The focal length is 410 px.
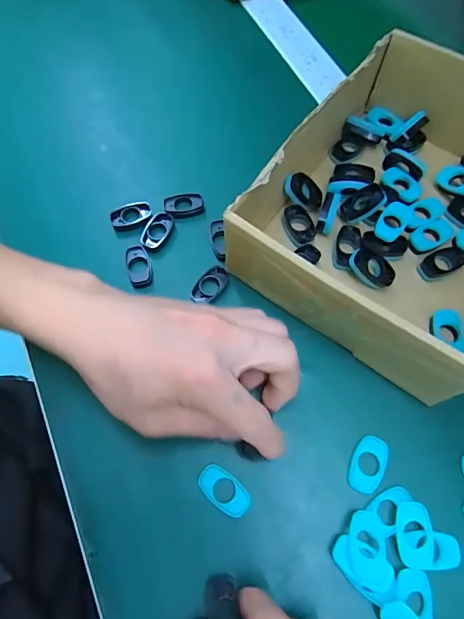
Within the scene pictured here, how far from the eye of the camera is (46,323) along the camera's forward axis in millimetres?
212

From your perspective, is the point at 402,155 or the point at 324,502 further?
the point at 402,155

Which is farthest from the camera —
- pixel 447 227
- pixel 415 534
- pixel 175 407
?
pixel 447 227

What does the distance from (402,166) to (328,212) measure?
0.081 m

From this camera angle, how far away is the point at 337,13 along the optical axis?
1.598 feet

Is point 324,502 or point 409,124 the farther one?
point 409,124

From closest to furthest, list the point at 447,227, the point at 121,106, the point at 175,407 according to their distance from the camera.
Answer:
the point at 175,407 → the point at 447,227 → the point at 121,106

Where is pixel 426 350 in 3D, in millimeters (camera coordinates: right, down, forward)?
(100, 21, 208)

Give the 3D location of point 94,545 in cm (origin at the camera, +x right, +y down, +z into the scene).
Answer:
(-7.9, 13.7, 23.4)

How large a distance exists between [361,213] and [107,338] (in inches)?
8.07

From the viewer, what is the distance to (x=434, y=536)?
0.228 m

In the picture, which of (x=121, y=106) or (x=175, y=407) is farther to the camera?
(x=121, y=106)

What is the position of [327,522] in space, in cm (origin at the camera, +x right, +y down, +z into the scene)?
(5.5, 12.3, 23.5)

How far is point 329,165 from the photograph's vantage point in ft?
1.126

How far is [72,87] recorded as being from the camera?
0.608m

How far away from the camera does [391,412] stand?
259 mm

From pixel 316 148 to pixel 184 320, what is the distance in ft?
0.630

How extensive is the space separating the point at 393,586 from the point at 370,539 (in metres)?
0.024

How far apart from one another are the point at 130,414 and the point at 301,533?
123mm

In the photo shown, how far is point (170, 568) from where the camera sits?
0.758 feet

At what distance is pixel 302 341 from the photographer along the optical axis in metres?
0.280

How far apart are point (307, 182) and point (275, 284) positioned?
0.094 meters

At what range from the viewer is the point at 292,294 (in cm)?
25.4
